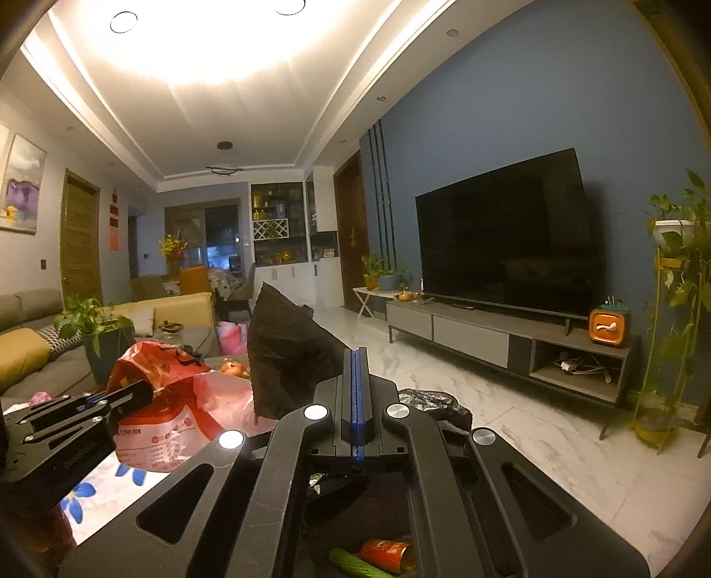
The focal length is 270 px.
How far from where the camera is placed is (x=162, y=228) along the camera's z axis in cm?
411.4

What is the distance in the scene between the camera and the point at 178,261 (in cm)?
390.9

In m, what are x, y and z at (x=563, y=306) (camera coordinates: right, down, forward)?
(1.060, 0.085, 1.118)

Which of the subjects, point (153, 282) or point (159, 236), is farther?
point (159, 236)

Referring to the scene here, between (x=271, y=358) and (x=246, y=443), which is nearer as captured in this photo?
(x=246, y=443)

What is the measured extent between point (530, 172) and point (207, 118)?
3385mm

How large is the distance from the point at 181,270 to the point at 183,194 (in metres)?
2.41

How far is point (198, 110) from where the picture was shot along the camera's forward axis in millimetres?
2294

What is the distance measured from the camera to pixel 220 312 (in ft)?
10.52

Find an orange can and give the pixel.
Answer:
(387,551)

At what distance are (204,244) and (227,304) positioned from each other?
192.9cm

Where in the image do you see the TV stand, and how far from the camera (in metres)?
[511,343], 1.210 metres

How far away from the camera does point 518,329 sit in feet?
4.01

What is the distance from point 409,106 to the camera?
2.31m

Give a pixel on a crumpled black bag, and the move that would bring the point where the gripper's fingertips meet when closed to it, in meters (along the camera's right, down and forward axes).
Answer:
(285, 356), offset (-0.036, -0.004, 0.000)

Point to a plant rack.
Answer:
(670, 262)

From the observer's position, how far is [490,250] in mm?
1584

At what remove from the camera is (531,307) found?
1326 mm

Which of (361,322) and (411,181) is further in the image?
(361,322)

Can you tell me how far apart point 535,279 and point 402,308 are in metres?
1.12

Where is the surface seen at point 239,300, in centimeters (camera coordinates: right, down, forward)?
(-159.0, 15.3, 352.4)
